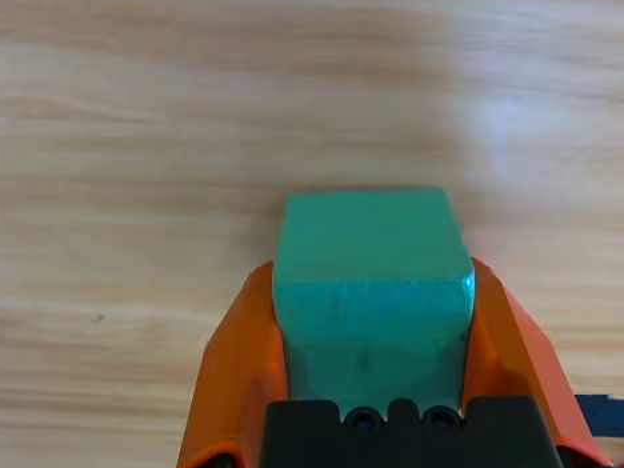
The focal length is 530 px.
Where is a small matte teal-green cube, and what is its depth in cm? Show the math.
Pixel: (372, 268)
Edge pixels: (275, 301), (472, 301)
Size in pixels = 472 - 275 = 197 px
True size ≈ 4.0 cm
Depth = focal length * true size / size in pixels = 530 * 4.0 / 197 = 10.8 cm
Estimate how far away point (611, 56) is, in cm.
11.6
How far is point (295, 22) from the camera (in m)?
0.116
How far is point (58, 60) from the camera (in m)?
0.123
